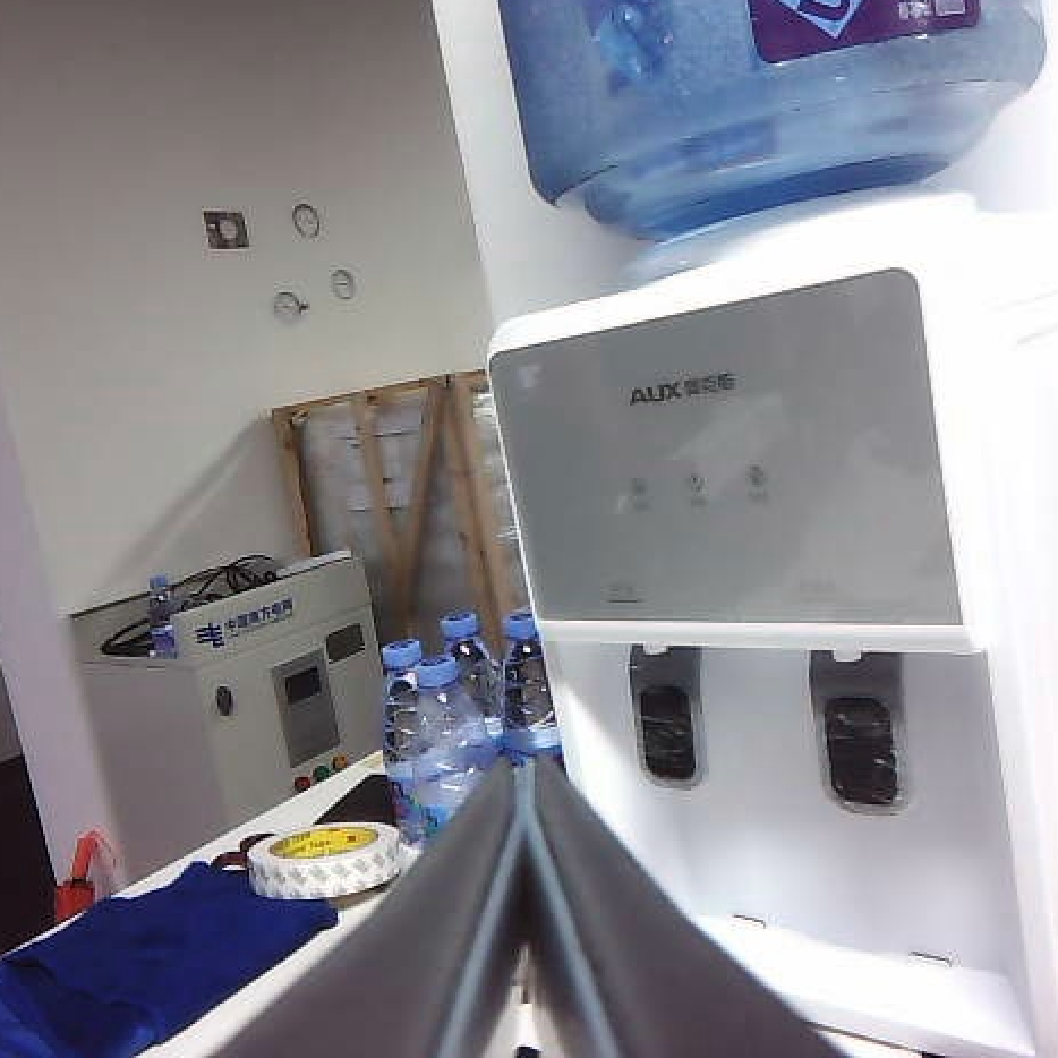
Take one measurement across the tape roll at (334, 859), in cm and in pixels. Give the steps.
True size ≈ 10.9 cm
Edge pixels: (248, 866), (397, 857)
Apparent size = sqrt((397 - 248)^2 + (866 - 857)^2) = 149 px
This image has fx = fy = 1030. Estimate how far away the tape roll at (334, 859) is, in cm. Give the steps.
Distance from the camera = focal length * true size / apparent size = 1030 * 10.9 / 149 = 75.3 cm
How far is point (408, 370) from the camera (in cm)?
273.7
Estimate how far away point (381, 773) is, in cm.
96.6
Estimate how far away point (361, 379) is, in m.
2.643
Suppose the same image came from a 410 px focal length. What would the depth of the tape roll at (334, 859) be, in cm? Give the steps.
Distance from the camera = focal length * true size / apparent size = 410 * 10.9 / 149 = 30.0 cm
